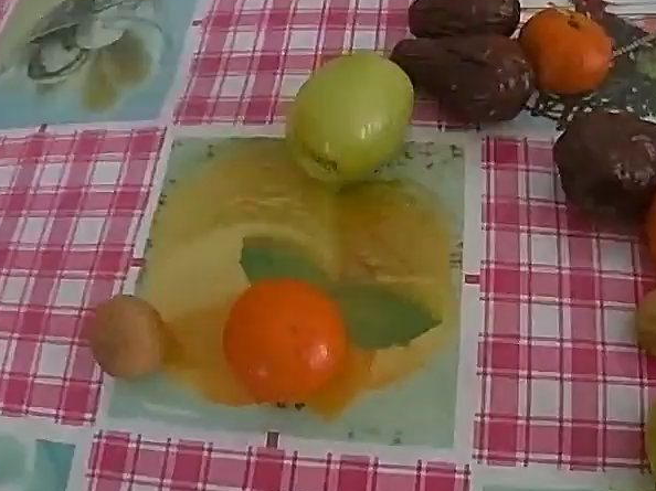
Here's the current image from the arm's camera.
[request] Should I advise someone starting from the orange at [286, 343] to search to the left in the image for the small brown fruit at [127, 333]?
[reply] yes
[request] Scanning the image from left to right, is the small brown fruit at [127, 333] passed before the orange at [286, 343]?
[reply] yes
